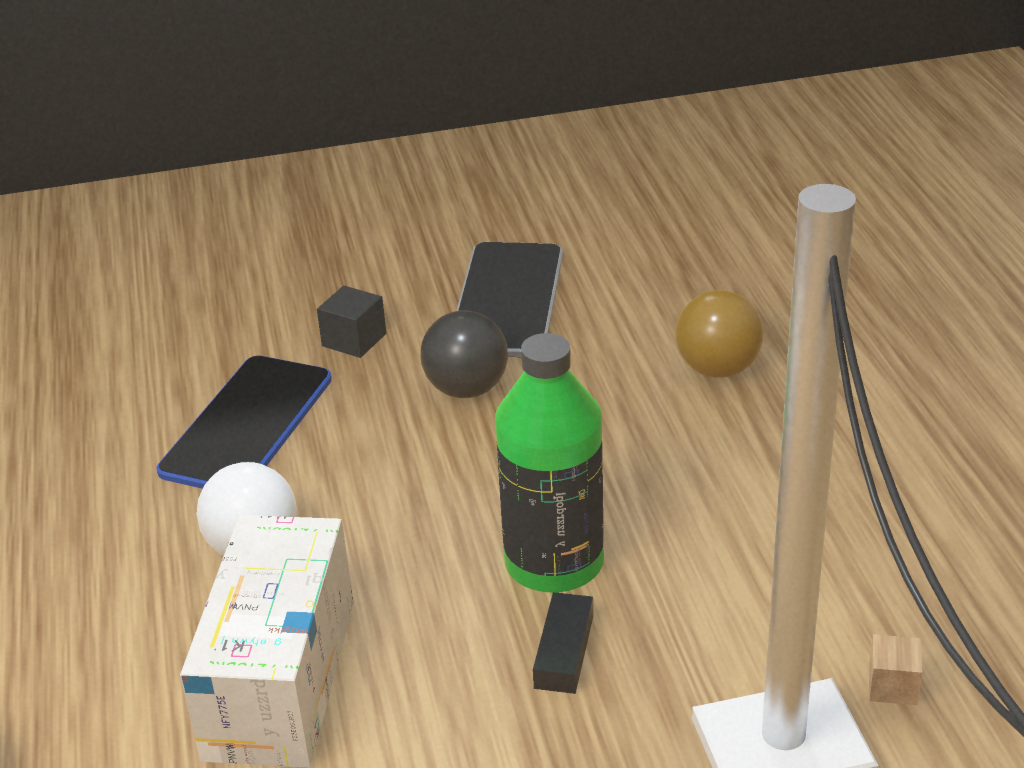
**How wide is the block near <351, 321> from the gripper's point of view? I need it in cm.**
5.8 cm.

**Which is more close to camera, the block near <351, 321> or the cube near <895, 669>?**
The cube.

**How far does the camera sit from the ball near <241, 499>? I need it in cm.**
106.8 cm.

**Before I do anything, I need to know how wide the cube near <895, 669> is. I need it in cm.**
3.0 cm.

